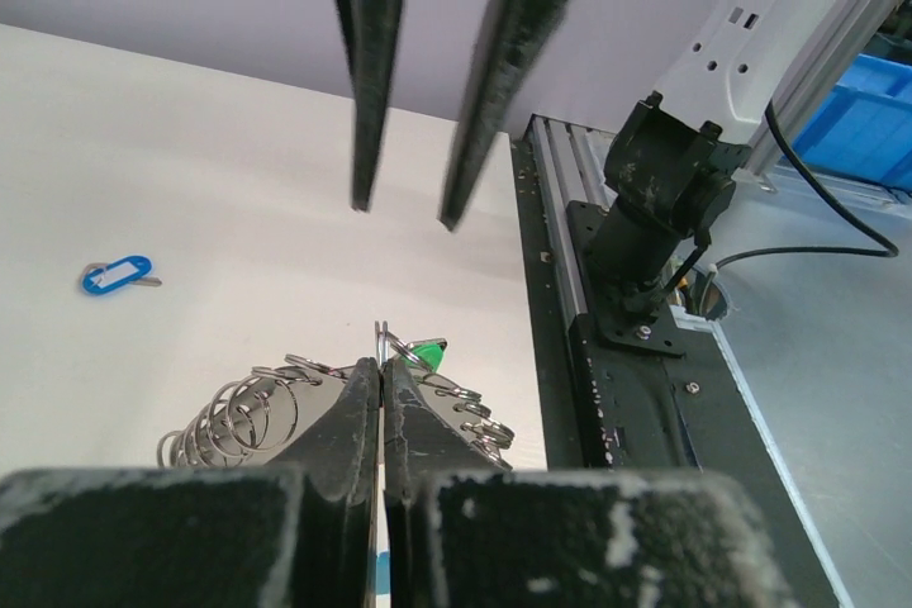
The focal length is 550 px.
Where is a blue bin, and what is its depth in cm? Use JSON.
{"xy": [878, 119], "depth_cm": 70.4}
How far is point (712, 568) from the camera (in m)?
0.030
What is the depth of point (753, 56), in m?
0.338
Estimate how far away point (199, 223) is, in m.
0.442
